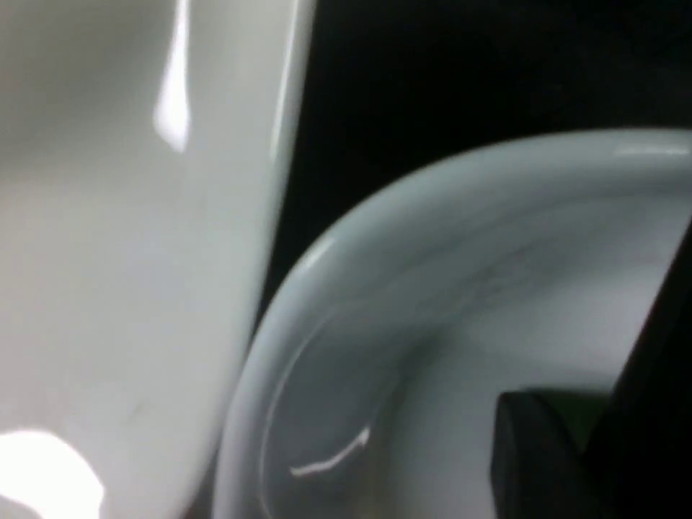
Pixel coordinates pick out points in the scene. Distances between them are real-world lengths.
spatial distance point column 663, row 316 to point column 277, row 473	64 mm
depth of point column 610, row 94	104 mm
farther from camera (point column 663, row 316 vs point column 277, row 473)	Point column 277, row 473
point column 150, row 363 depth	116 mm
